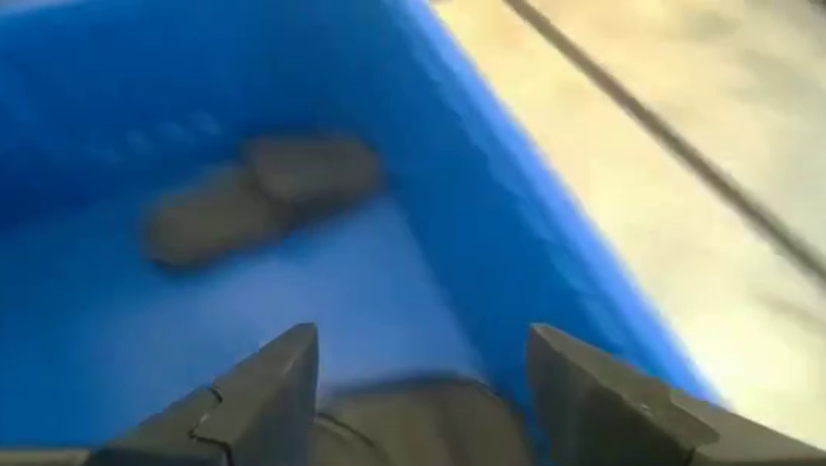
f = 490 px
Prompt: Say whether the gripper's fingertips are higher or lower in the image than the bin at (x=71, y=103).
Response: Lower.

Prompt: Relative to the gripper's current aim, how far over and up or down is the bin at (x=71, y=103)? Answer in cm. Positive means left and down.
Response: (26.2, -4.4)

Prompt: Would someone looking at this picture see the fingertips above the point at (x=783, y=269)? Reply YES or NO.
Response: NO.

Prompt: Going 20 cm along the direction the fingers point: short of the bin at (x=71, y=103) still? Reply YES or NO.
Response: YES.

